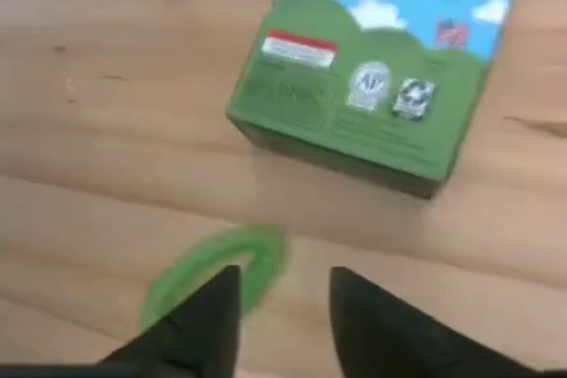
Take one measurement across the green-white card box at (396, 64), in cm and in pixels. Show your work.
Physical size: about 7.2 cm
Edge pixels: (264, 20), (480, 92)
Apparent size = sqrt((480 - 264)^2 + (92 - 20)^2) = 228 px
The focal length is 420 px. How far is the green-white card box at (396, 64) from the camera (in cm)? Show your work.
Depth = focal length * physical size / apparent size = 420 * 7.2 / 228 = 13.3 cm
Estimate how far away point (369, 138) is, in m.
0.126
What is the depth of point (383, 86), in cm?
12.7
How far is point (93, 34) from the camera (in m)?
0.201
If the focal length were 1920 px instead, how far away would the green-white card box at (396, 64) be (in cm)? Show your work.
Depth = focal length * physical size / apparent size = 1920 * 7.2 / 228 = 60.6 cm
